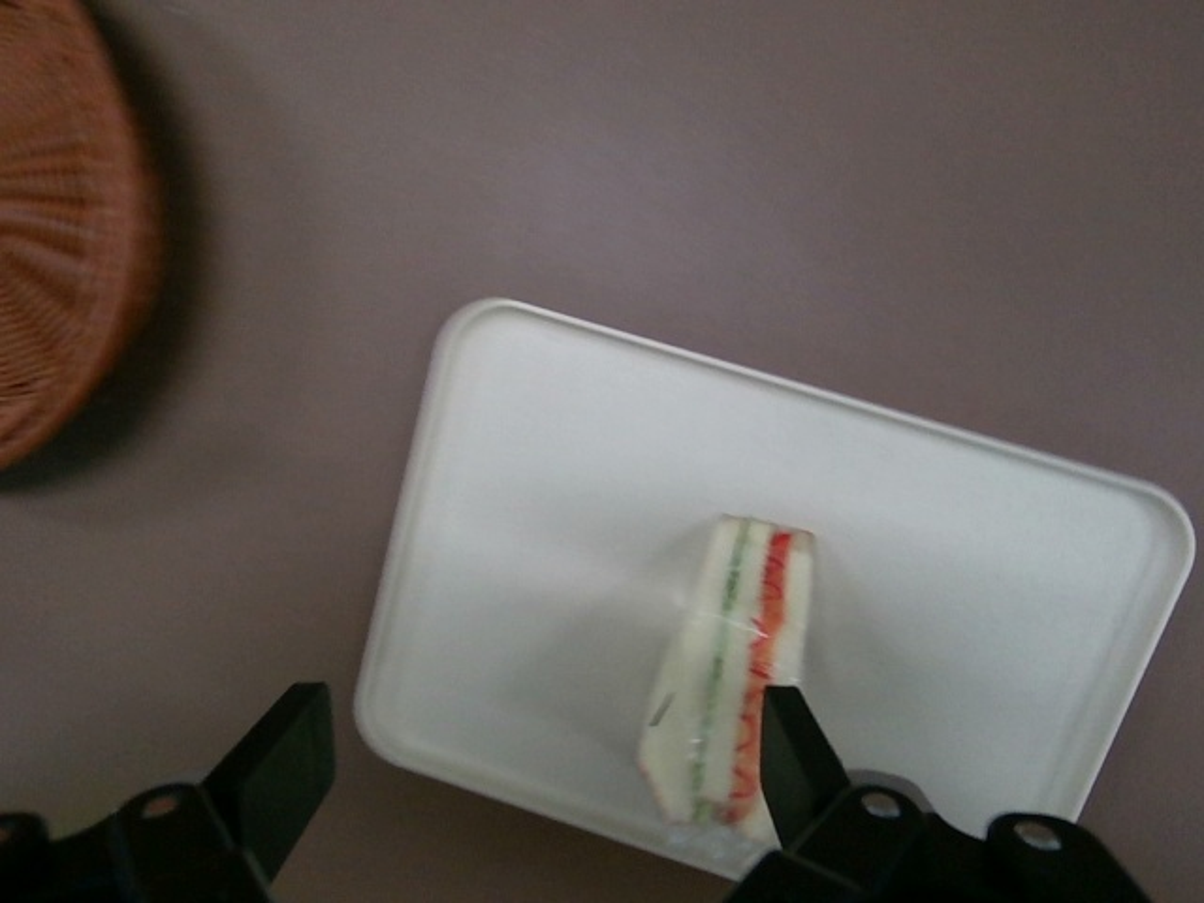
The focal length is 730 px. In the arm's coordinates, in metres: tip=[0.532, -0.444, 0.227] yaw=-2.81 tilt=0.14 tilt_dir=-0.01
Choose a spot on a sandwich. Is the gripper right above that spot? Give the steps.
Sandwich: pixel (728, 681)
Where the gripper would land: (636, 510)
Offset right in the image ≈ 0.045 m
Offset up in the image ≈ -0.065 m
Image right, in the arm's axes = (cos(yaw), sin(yaw)) = (cos(-2.81), sin(-2.81)) = (-0.946, -0.326)
Image up, in the arm's axes = (-sin(yaw), cos(yaw)) = (0.326, -0.946)
Move = offset right * image right + offset up * image up = 0.045 * (-0.946, -0.326) + (-0.065) * (0.326, -0.946) = (-0.064, 0.047) m
Target = tip + move = (0.532, -0.444) + (-0.064, 0.047) = (0.468, -0.397) m
Length of the move = sqrt((-0.064)^2 + 0.047^2) = 0.079 m
Lined up (within 0.02 m)? 0.079 >= 0.02, so no
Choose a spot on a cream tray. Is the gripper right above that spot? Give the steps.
Cream tray: pixel (548, 488)
Where the gripper would land: (636, 510)
Offset right in the image ≈ -0.047 m
Offset up in the image ≈ 0.012 m
Image right, in the arm's axes = (cos(yaw), sin(yaw)) = (cos(-2.81), sin(-2.81)) = (-0.946, -0.326)
Image up, in the arm's axes = (-sin(yaw), cos(yaw)) = (0.326, -0.946)
Move = offset right * image right + offset up * image up = -0.047 * (-0.946, -0.326) + 0.012 * (0.326, -0.946) = (0.048, 0.004) m
Target = tip + move = (0.532, -0.444) + (0.048, 0.004) = (0.580, -0.440) m
Length of the move = sqrt(0.048^2 + 0.004^2) = 0.048 m
Lined up (within 0.02 m)? 0.048 >= 0.02, so no
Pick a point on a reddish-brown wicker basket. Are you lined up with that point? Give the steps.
Reddish-brown wicker basket: pixel (59, 264)
Where the gripper would land: (636, 510)
Offset right in the image ≈ -0.306 m
Offset up in the image ≈ 0.134 m
Image right, in the arm's axes = (cos(yaw), sin(yaw)) = (cos(-2.81), sin(-2.81)) = (-0.946, -0.326)
Image up, in the arm's axes = (-sin(yaw), cos(yaw)) = (0.326, -0.946)
Move = offset right * image right + offset up * image up = -0.306 * (-0.946, -0.326) + 0.134 * (0.326, -0.946) = (0.333, -0.027) m
Target = tip + move = (0.532, -0.444) + (0.333, -0.027) = (0.865, -0.471) m
Length of the move = sqrt(0.333^2 + (-0.027)^2) = 0.334 m
Lined up (within 0.02 m)? 0.334 >= 0.02, so no
